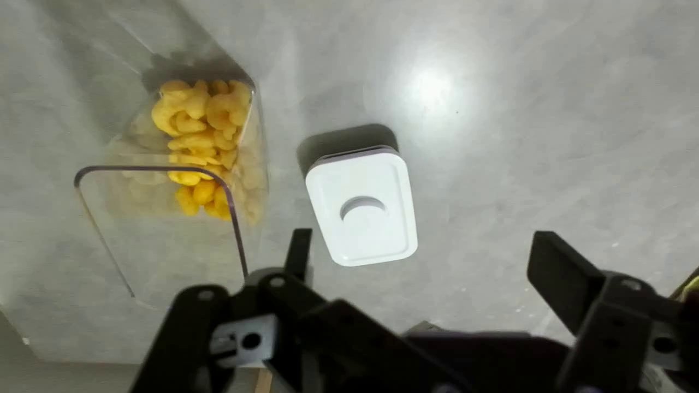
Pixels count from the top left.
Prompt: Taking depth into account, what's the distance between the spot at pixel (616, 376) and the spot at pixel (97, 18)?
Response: 41.3 cm

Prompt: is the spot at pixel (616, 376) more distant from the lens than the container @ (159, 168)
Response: no

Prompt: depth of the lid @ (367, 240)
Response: 46.4 cm

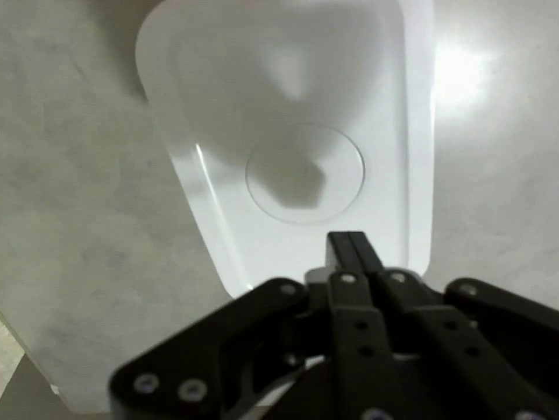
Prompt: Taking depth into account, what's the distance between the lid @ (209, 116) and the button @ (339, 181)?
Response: 6.0 cm

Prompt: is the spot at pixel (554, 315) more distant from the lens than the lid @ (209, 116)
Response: no

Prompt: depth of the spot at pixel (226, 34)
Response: 15.1 cm

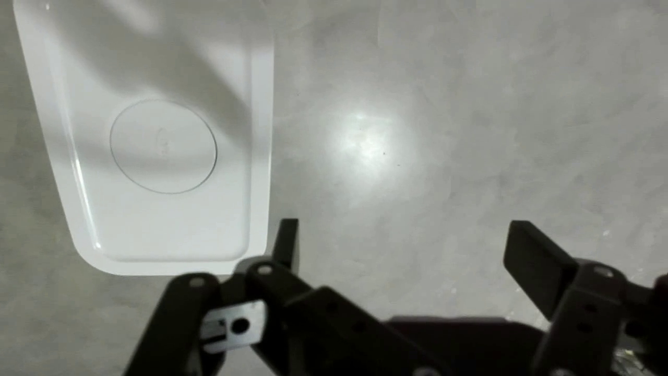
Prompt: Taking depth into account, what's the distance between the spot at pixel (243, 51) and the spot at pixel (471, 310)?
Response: 47.4 cm

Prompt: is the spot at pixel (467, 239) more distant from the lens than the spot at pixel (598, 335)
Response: yes

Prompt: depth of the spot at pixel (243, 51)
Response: 17.3 cm

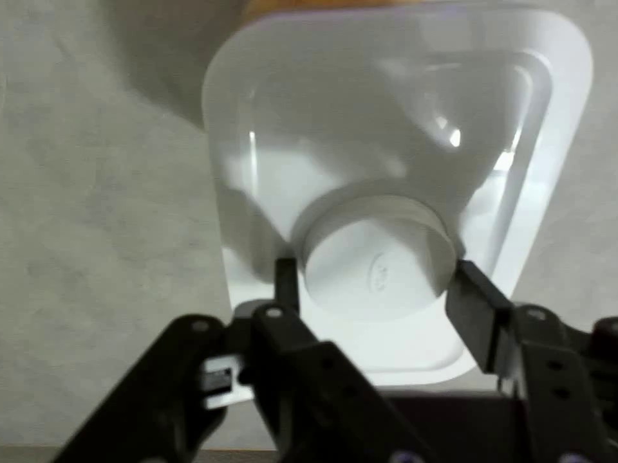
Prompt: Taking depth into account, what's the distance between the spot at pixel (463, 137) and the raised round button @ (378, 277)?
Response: 5.3 cm

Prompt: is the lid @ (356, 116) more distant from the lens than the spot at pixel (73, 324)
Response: no

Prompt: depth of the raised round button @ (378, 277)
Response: 16.2 cm

